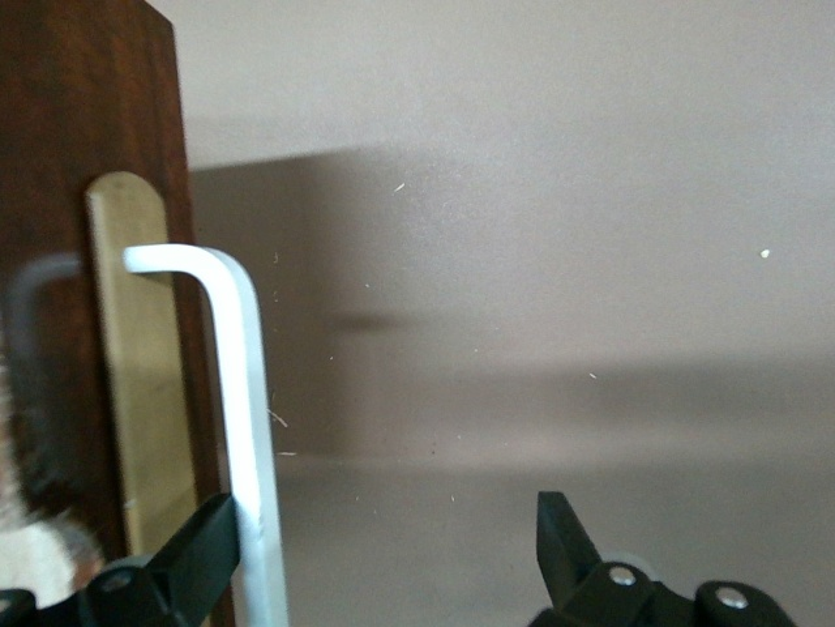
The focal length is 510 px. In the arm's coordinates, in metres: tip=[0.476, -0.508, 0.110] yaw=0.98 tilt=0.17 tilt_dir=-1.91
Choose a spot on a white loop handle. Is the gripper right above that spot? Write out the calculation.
White loop handle: at (242, 392)
Where the gripper would land: (438, 401)
Gap right in the picture ≈ -0.036 m
Gap up in the picture ≈ 0.045 m
Picture right, in the arm's axes = (cos(yaw), sin(yaw)) = (cos(0.98), sin(0.98)) = (0.557, 0.830)
Picture up, in the arm's axes = (-sin(yaw), cos(yaw)) = (-0.830, 0.557)
Move = gap right × picture right + gap up × picture up = -0.036 × (0.557, 0.830) + 0.045 × (-0.830, 0.557) = (-0.057, -0.005) m
New position = tip + move = (0.476, -0.508) + (-0.057, -0.005) = (0.419, -0.513) m
Distance to move = √((-0.057)² + (-0.005)²) = 0.057 m
Lined up (within 0.02 m)? 0.057 ≥ 0.02, so no
